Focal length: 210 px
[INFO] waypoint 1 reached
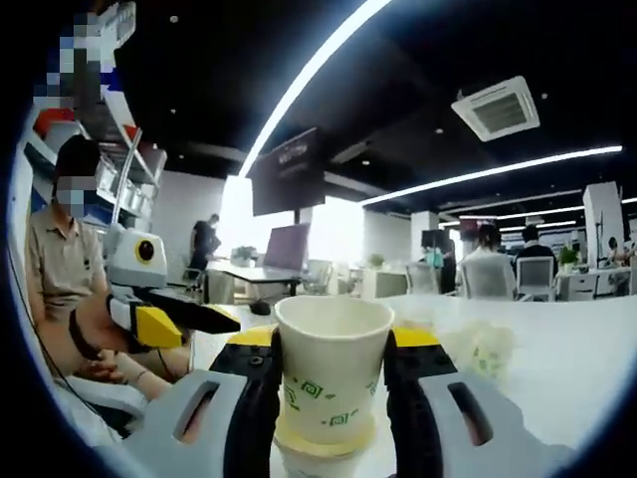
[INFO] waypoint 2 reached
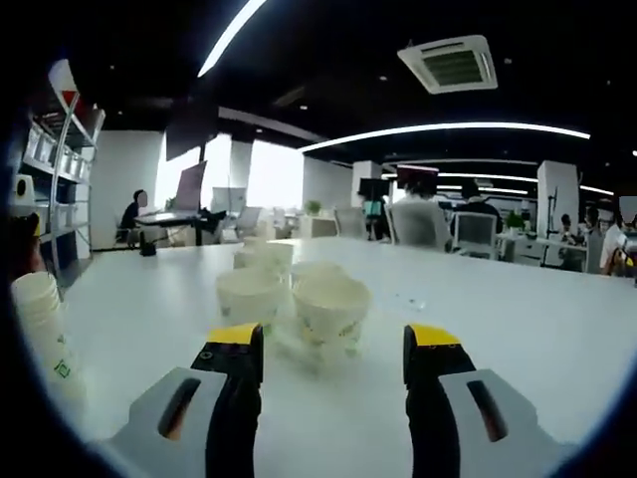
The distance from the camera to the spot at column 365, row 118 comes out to 3.7 m.
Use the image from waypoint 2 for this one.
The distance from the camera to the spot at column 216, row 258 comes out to 0.6 m.
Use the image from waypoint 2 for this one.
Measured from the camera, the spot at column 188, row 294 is 0.3 m away.
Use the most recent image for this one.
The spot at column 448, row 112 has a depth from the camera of 2.8 m.
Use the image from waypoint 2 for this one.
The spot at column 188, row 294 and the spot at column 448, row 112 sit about 4.0 m from each other.
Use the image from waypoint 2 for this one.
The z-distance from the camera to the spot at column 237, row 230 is 2.9 m.
